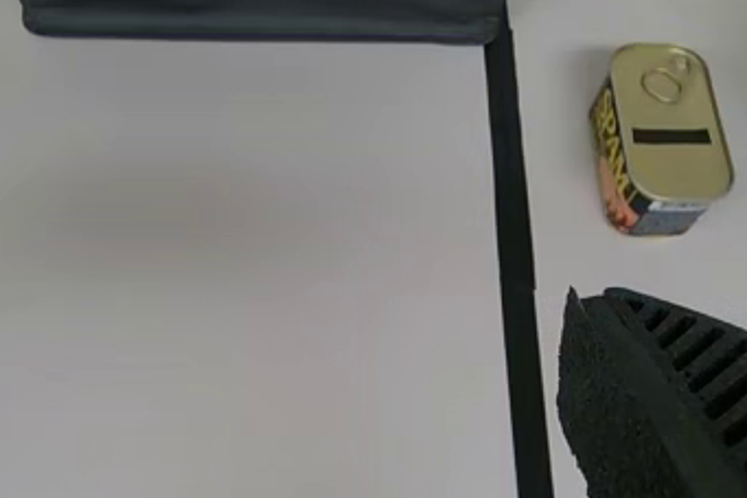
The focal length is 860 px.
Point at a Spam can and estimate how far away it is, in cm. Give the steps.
Location: (660, 139)
Edge pixels: (647, 44), (674, 233)
Span in the image = √((674 − 647)² + (233 − 44)²) = 191 px
Physical span ≈ 10.9 cm
Depth = focal length × physical span ÷ span in the image = 860 × 10.9 ÷ 191 = 49.1 cm
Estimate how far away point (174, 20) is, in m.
0.54
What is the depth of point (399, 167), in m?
0.51
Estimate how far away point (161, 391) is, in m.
0.45
